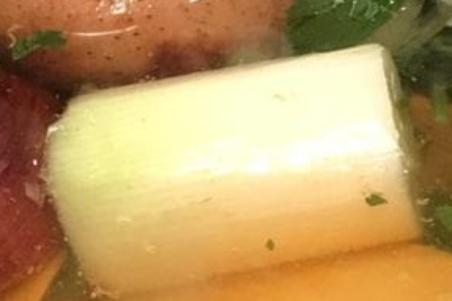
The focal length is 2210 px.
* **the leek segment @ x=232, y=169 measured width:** 1.6 inches.
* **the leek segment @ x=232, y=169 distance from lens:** 17.8 inches.
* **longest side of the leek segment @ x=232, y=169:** 2.9 inches.
